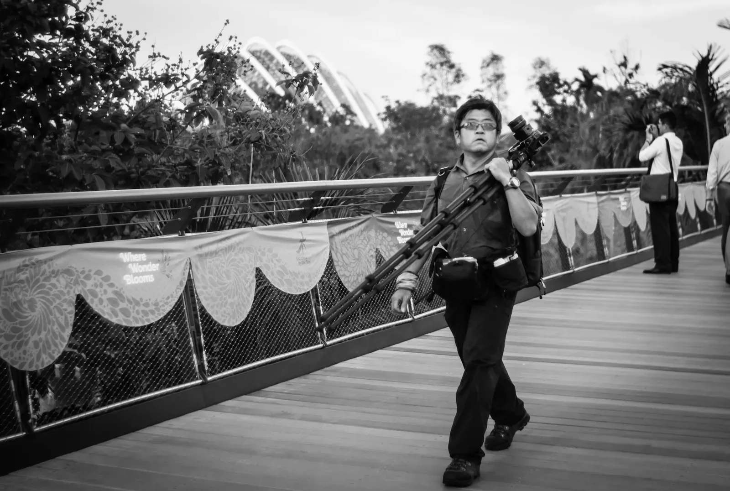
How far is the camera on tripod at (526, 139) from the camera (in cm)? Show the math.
Endpoints: (520, 115), (520, 168)
Physical size ≈ 25.1 cm
Apparent size = 168 - 115 = 53 px
Focal length ≈ 840 px
Depth = focal length * physical size / apparent size = 840 * 25.1 / 53 = 397.8 cm
